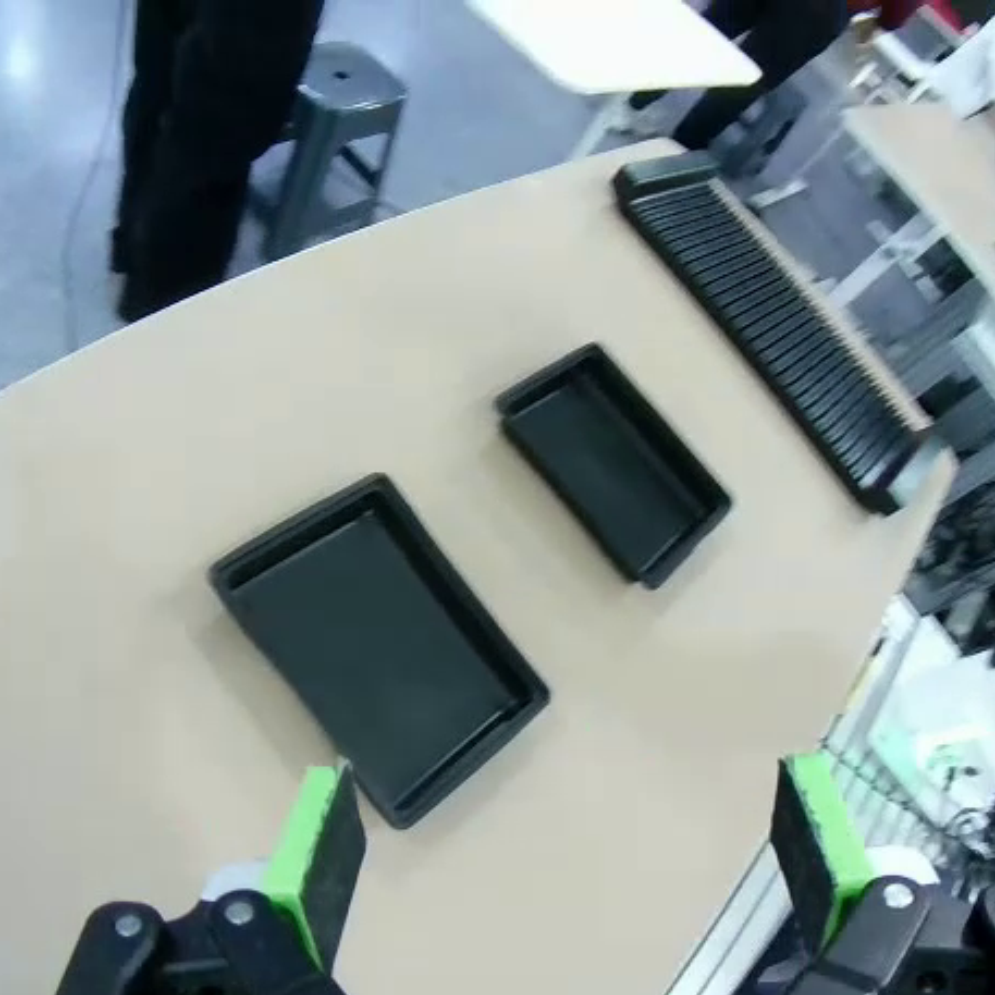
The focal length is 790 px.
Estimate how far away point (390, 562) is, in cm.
51.5
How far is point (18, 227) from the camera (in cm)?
134.4
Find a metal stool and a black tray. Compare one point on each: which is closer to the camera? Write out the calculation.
Metal stool: pixel (353, 96), depth ≈ 139.8 cm
Black tray: pixel (347, 597), depth ≈ 49.0 cm
Compare the depths: 49.0 < 139.8
Closer to the camera: black tray
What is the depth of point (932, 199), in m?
1.54
